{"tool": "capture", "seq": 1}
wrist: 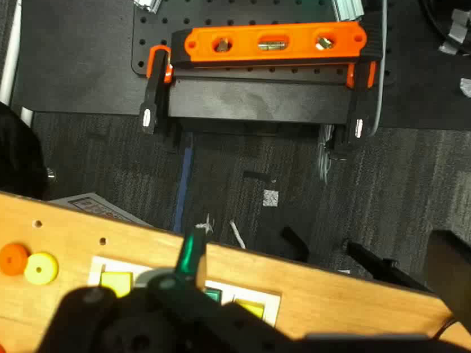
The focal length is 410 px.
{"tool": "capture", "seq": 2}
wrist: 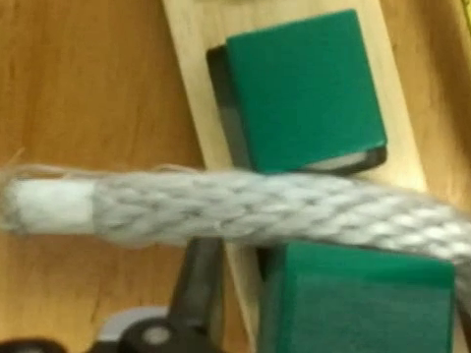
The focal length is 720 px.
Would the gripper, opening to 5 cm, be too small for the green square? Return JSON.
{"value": false}
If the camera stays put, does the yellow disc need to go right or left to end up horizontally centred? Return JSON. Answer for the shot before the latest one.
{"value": "right"}
